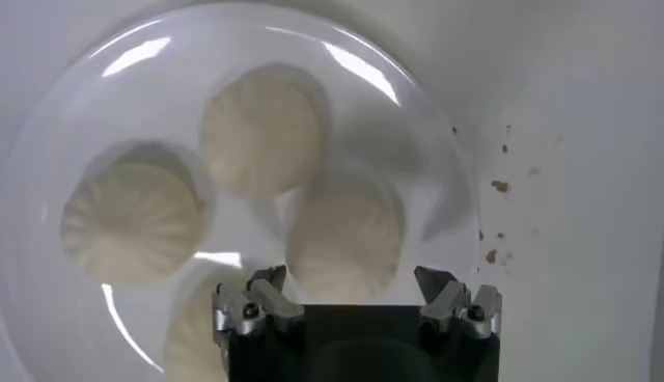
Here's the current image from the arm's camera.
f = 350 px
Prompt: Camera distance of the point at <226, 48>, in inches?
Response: approx. 9.0 inches

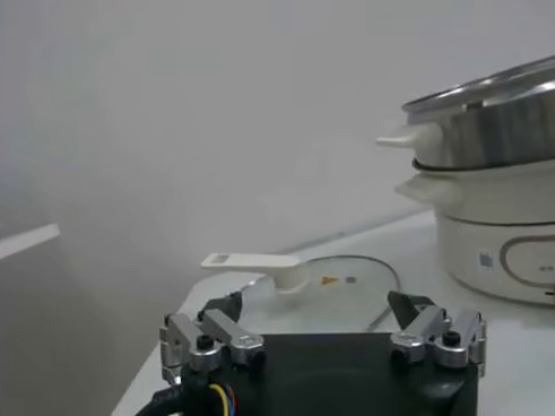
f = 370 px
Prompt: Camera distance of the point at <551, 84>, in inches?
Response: approx. 11.1 inches

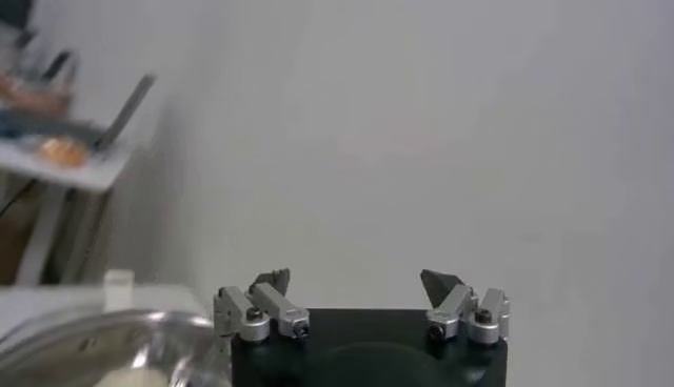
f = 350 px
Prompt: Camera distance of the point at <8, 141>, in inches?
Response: approx. 35.0 inches

